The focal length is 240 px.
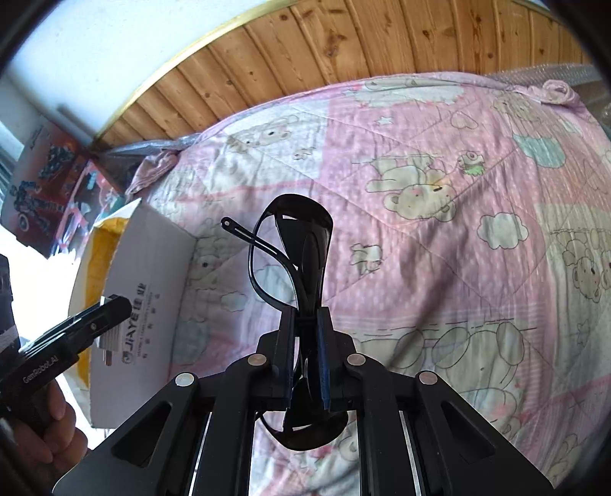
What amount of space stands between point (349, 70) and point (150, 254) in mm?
465

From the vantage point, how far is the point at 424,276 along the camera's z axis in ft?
0.656

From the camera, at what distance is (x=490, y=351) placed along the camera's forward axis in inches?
5.70

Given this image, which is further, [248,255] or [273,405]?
[248,255]

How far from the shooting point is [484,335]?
0.503 feet

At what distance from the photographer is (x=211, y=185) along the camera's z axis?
40.4 cm

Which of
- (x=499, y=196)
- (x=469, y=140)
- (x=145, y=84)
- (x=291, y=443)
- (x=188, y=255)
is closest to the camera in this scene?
(x=291, y=443)

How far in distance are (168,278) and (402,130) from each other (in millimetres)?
397

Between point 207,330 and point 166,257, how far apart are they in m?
0.117

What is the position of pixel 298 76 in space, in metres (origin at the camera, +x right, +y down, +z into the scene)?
(-0.008, -0.354, 0.377)

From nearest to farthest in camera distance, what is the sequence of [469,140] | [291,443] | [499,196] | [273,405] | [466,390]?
[273,405] → [291,443] → [466,390] → [499,196] → [469,140]

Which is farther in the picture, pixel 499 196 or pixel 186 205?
pixel 186 205

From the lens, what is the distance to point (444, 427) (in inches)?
1.69

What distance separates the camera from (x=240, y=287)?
0.279m

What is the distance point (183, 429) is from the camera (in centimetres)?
4.7

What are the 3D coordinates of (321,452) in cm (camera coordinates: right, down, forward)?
(1.8, 18.8, 16.1)

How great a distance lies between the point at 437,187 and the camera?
9.11 inches

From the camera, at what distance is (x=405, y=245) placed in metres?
0.219

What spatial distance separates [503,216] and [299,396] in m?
0.261

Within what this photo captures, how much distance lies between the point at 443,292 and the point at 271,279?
0.183m

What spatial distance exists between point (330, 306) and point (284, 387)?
16.0 cm

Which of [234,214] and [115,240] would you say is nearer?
[234,214]

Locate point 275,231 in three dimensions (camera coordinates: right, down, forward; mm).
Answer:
(-33, -27, 294)
